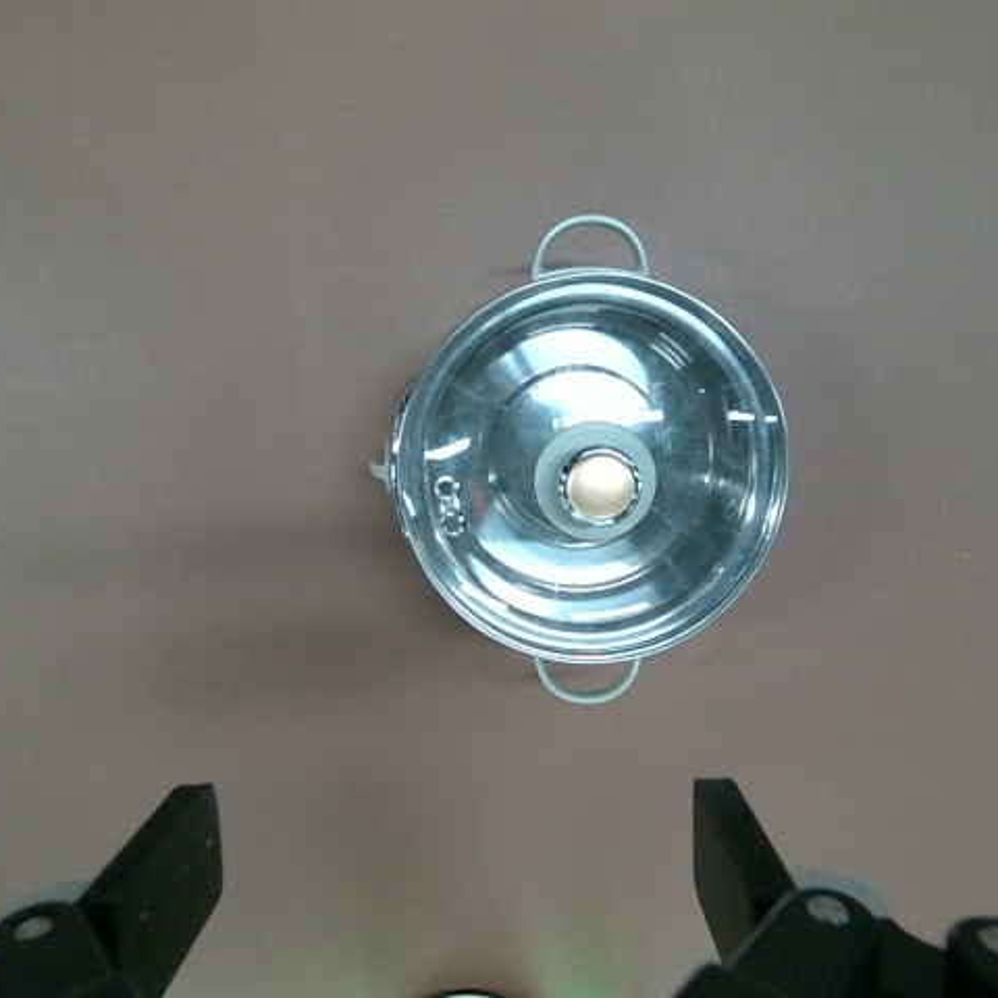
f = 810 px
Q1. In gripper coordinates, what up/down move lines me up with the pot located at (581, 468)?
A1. up: 4.5 cm

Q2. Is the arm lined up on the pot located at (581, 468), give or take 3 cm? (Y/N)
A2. N

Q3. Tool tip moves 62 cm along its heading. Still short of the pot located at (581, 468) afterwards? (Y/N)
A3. N

